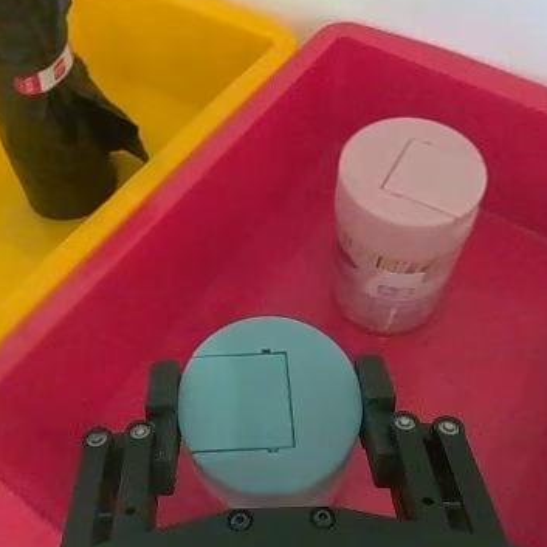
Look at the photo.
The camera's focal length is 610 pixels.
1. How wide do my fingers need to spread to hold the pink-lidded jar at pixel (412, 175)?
Around 0.046 m across.
